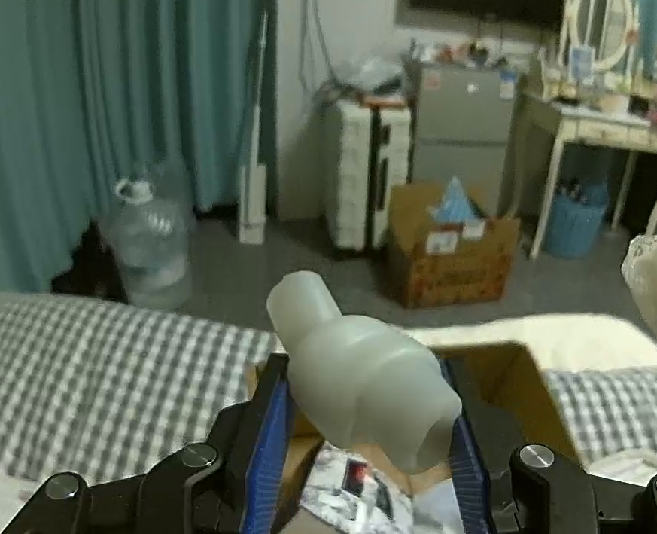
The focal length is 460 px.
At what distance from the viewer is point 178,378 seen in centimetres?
43.0

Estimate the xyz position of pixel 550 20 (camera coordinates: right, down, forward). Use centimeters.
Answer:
(100.2, -112.8, 173.1)

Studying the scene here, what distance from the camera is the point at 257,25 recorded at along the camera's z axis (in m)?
1.829

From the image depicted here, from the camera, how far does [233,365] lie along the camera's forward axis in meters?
0.451

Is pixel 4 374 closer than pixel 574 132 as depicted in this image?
Yes

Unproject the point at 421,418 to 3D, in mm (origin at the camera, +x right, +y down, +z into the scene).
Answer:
(19, 31, 90)

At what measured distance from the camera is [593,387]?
1.391ft

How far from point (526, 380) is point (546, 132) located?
5.997ft

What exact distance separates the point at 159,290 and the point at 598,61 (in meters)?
2.188

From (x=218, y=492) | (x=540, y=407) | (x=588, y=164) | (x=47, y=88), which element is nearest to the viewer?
(x=218, y=492)

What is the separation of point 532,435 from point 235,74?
196.0cm

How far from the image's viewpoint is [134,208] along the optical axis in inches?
57.10

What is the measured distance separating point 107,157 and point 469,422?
2.245 metres

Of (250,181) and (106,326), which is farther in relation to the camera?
(250,181)

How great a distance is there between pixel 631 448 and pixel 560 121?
1615mm

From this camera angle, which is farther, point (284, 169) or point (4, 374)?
point (284, 169)

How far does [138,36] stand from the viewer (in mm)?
1754

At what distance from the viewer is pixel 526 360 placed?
34.2cm

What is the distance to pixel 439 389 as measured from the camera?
94mm

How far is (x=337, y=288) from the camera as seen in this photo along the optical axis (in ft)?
5.796

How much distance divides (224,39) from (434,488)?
198.7 centimetres

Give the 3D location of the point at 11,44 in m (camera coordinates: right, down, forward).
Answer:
(-1.111, -0.744, 1.185)

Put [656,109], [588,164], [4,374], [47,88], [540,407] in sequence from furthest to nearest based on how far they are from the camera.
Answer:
[588,164] > [656,109] > [47,88] > [4,374] > [540,407]
